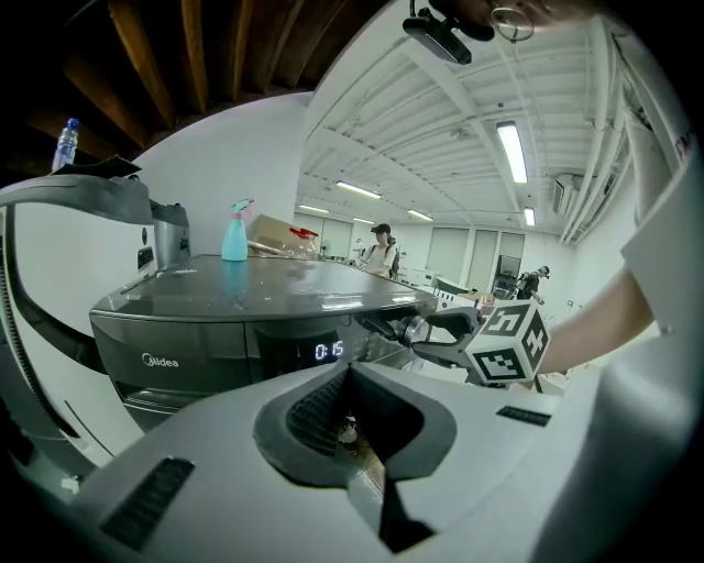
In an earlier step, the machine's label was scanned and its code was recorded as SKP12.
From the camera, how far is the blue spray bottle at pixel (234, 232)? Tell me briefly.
About 44.2 cm from the camera.
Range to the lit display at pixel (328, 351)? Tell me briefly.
20.7 cm from the camera.
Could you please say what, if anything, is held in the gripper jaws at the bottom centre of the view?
Nothing appears to be held between those jaws.
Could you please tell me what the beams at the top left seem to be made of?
Wood
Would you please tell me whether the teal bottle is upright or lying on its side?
Upright
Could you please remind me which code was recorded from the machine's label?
The code recorded from the machine's label was SKP12.
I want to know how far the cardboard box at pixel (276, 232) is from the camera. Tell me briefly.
138.1 cm, roughly.
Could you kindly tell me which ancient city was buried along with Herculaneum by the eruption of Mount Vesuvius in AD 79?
The city of Pompeii was buried along with Herculaneum.
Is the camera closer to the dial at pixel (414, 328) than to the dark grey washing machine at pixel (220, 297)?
No.
